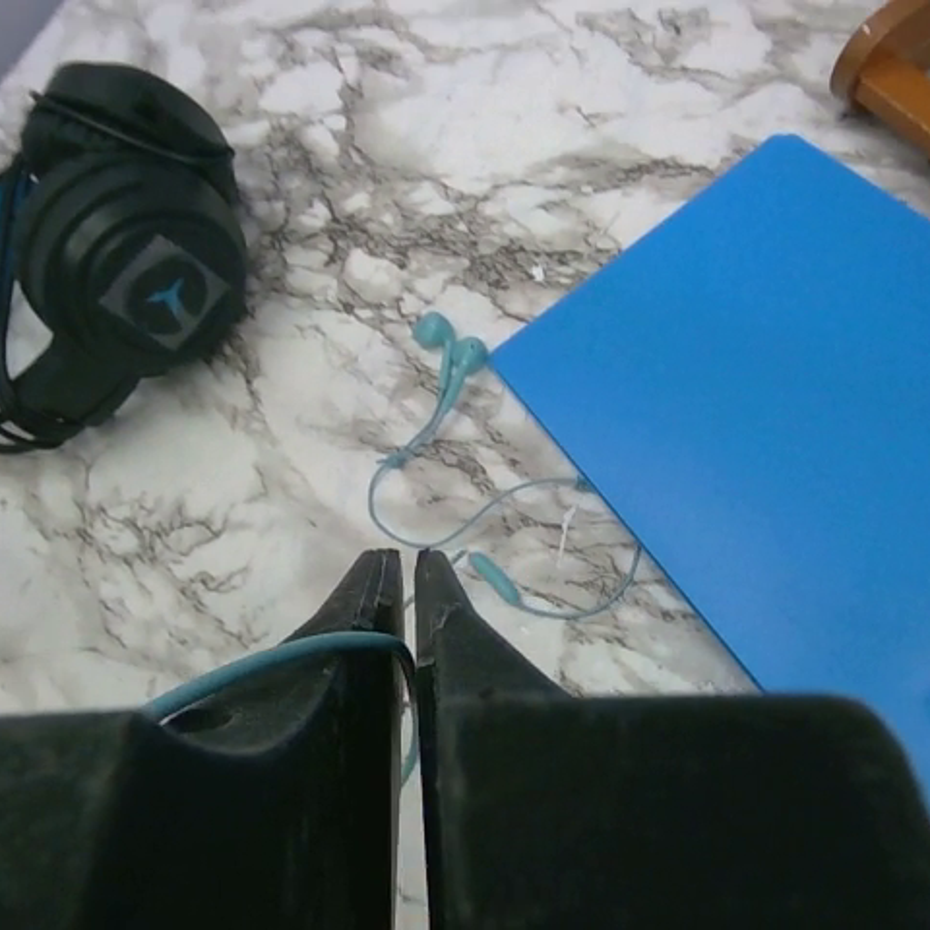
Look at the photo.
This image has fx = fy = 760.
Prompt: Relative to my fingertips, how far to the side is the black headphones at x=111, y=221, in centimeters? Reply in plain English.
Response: Seen from the wrist camera, the black headphones at x=111, y=221 is offset from the fingertips by 12.7cm to the left.

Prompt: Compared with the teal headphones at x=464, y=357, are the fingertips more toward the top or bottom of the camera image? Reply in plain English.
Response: The fingertips are closer to the bottom edge than the teal headphones at x=464, y=357.

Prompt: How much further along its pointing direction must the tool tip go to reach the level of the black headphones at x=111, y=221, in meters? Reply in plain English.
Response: Along the tool axis, the black headphones at x=111, y=221 sits beyond the tool tip by 0.197m.

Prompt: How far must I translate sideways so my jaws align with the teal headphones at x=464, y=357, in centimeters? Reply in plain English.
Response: To be in line with the teal headphones at x=464, y=357, the fingertips should slide 1.8cm to the right.

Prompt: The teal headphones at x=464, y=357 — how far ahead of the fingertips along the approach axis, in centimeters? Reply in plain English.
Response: Measured along the approach axis, the fingertips are short of the teal headphones at x=464, y=357 by 16.6cm.

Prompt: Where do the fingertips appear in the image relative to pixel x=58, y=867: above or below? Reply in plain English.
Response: In the image, the fingertips are above pixel x=58, y=867.

